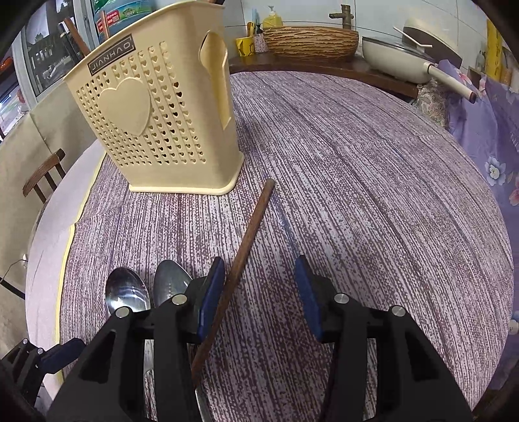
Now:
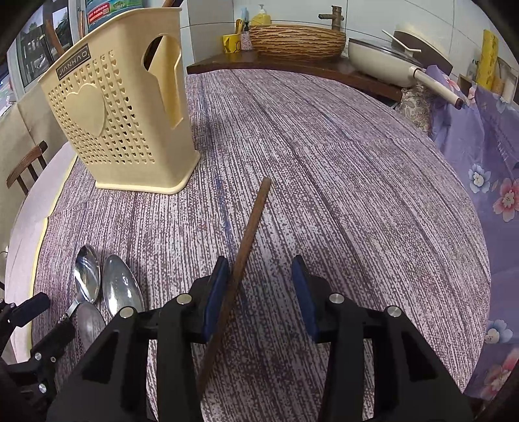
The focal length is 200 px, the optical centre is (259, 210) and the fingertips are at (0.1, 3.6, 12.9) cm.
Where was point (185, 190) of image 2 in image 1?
[235, 190]
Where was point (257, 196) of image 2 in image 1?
[310, 194]
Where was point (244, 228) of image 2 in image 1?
[303, 225]
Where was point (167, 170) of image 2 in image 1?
[217, 170]
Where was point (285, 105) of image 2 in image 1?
[316, 105]
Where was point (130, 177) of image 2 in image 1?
[173, 178]
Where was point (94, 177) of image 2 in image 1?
[128, 180]
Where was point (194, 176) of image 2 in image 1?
[242, 176]
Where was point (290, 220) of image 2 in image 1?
[345, 217]
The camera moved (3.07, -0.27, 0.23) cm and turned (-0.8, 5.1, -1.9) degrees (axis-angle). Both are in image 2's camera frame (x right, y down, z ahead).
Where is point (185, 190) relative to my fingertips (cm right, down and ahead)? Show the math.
Match in image 1: (235, 190)
Lens distortion: too large to triangulate
Depth: about 17.2 cm
Right of the camera: about -6.7 cm
Down from the camera: about -1.8 cm
From the fingertips = (right, down, depth) - fingertips = (-6.7, -1.8, 17.2) - (0.1, 3.6, 12.9) = (-6.8, -5.4, 4.3) cm
If I closed now, would that point be between the fingertips? no
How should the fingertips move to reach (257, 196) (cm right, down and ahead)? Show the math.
Match in image 1: (310, 194)
Lens distortion: small
With the camera's turn undone = (310, 194) rotated by (0.8, -5.1, 1.9) degrees = (292, 193)
Shift in x = 292 - 257 = 35 px
Pixels from centre = 292 - 259 = 33 px
Depth = (focal length * move right - pixels from centre * move ahead) / shift = (200 * 3.07 - 33 * 0.23) / 35 = (614 - 7.59) / 35 = 606.41 / 35 = 17.3 cm
Right of the camera = (x - centre x) * depth / focal length = (257 - 259) * 17.3 / 200 = -0.2 cm
Down from the camera = (y - centre y) * depth / focal length = (196 - 210) * 17.3 / 200 = -1.2 cm
From the fingertips = (right, down, depth) - fingertips = (-0.2, -1.2, 17.3) - (0.1, 3.6, 12.9) = (-0.3, -4.8, 4.4) cm
If I closed now, would that point be between the fingertips? no
